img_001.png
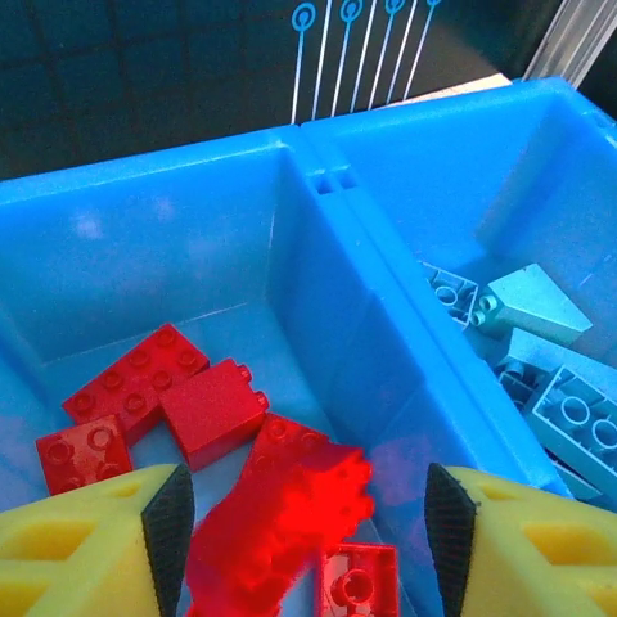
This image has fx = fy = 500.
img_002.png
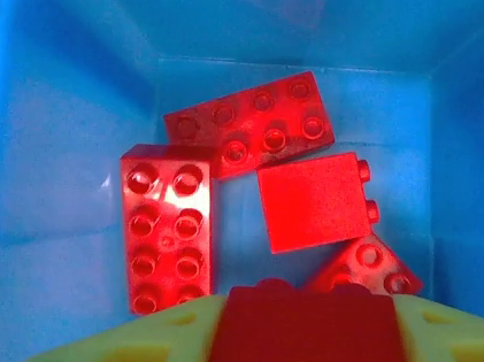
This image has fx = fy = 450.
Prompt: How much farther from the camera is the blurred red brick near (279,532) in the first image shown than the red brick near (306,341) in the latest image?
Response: 11.6 centimeters.

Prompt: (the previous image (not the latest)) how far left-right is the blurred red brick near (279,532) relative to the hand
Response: Left by 1.2 centimeters.

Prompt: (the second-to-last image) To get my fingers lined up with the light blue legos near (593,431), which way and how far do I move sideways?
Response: Right by 12.7 centimeters.

